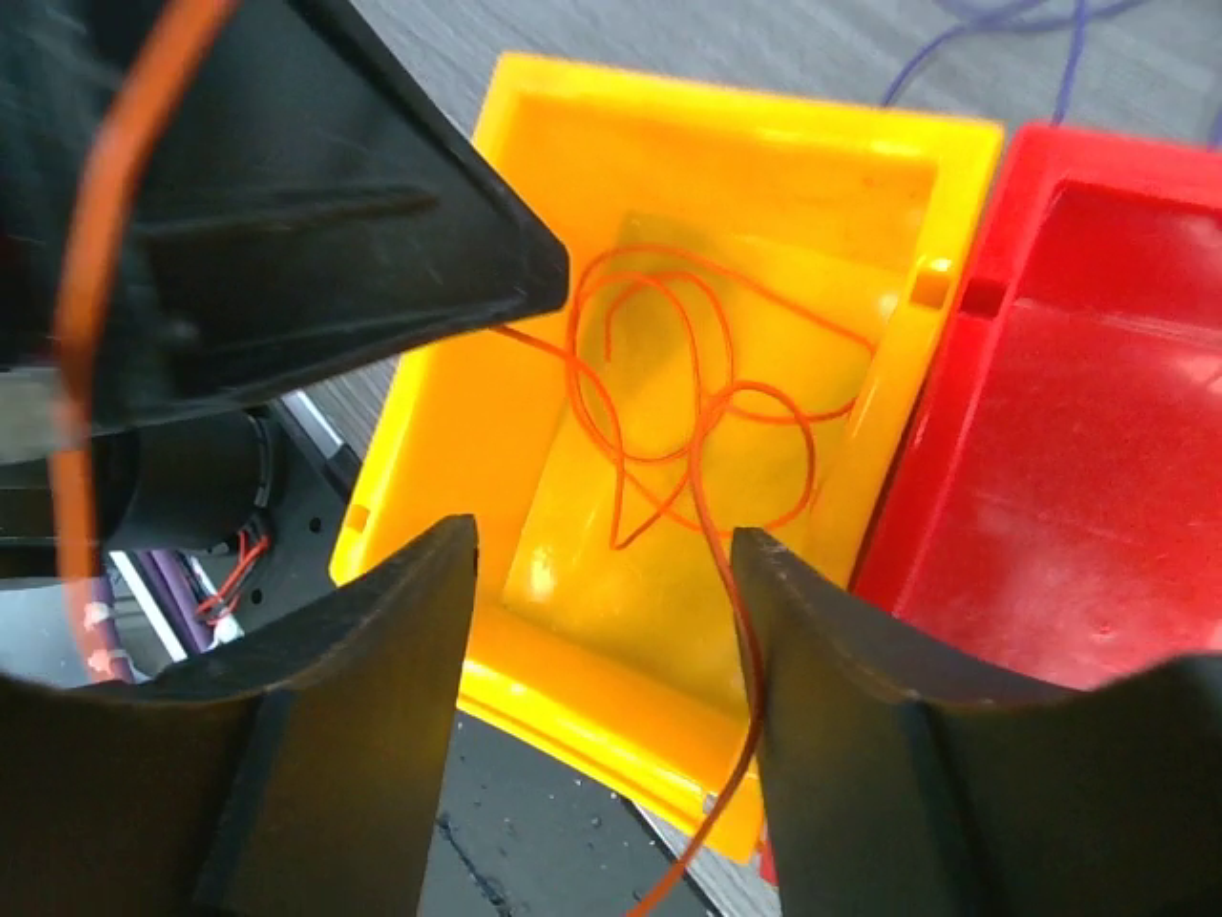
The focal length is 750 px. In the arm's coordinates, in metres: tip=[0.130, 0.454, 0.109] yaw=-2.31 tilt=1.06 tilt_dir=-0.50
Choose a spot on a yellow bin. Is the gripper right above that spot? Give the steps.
Yellow bin: at (833, 209)
Spot straight below the gripper: (713, 552)
Offset right in the picture ≈ 0.043 m
Offset up in the picture ≈ 0.084 m
Picture right, in the arm's axes = (cos(yaw), sin(yaw)) = (cos(-2.31), sin(-2.31)) = (-0.674, -0.739)
Picture up, in the arm's axes = (-sin(yaw), cos(yaw)) = (0.739, -0.674)
Move = offset right × picture right + offset up × picture up = 0.043 × (-0.674, -0.739) + 0.084 × (0.739, -0.674) = (0.033, -0.088) m
New position = tip + move = (0.130, 0.454) + (0.033, -0.088) = (0.163, 0.366) m
Length of the move = √(0.033² + (-0.088)²) = 0.094 m
Lined up (within 0.02 m)? 0.094 ≥ 0.02, so no
